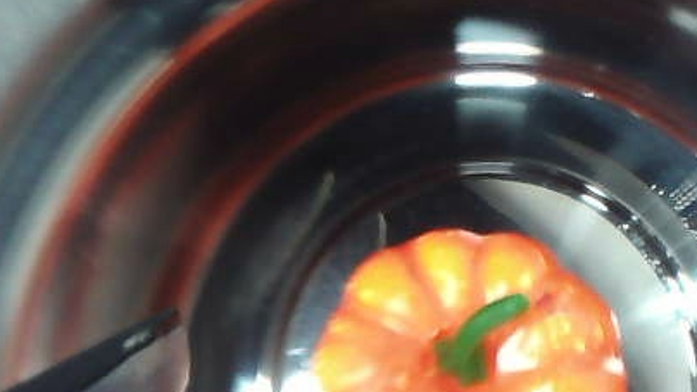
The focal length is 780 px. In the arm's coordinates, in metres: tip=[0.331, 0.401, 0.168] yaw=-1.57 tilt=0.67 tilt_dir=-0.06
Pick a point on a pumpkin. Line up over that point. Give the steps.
Pumpkin: at (470, 387)
Spot straight below the gripper: (453, 343)
Offset right in the picture: about 0.005 m
Offset up in the picture: about -0.008 m
Picture right, in the arm's axes = (cos(yaw), sin(yaw)) = (cos(-1.57), sin(-1.57)) = (0.001, -1.000)
Picture up, in the arm's axes = (-sin(yaw), cos(yaw)) = (1.000, 0.001)
Move = offset right * picture right + offset up * picture up = 0.005 * (0.001, -1.000) + (-0.008) * (1.000, 0.001) = (-0.008, -0.005) m
Goal = tip + move = (0.331, 0.401) + (-0.008, -0.005) = (0.323, 0.396) m
Distance to move = sqrt((-0.008)^2 + (-0.005)^2) = 0.009 m
Lined up to begin with (within 0.02 m)? 0.009 < 0.02, so yes
